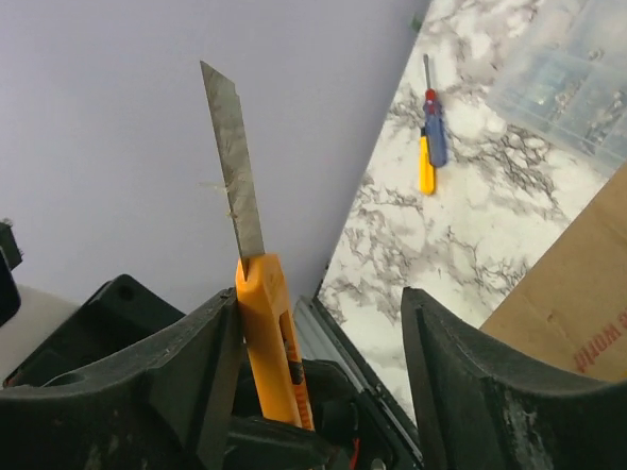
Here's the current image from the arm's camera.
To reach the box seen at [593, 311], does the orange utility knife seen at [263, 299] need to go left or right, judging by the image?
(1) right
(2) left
1

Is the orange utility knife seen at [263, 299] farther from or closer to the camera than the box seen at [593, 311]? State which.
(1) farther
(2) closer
2

